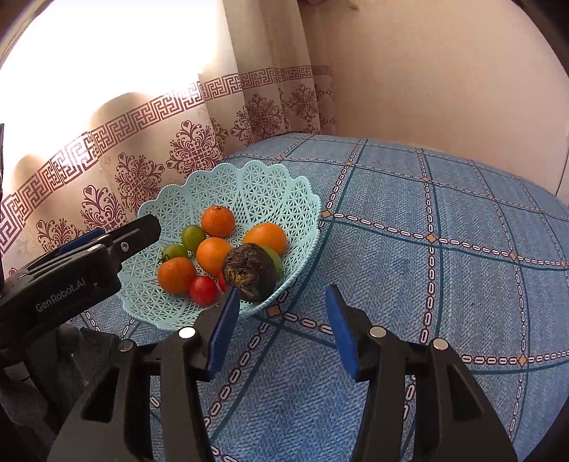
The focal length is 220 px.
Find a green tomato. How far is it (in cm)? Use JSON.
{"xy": [192, 235], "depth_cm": 22.5}
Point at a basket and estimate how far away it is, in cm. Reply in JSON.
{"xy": [259, 193], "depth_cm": 26.7}
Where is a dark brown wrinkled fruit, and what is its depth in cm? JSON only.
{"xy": [248, 267], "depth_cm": 15.2}
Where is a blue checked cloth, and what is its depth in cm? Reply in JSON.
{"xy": [439, 244], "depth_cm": 19.6}
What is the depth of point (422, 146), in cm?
88.7
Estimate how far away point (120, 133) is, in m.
0.294
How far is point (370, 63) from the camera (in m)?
0.740
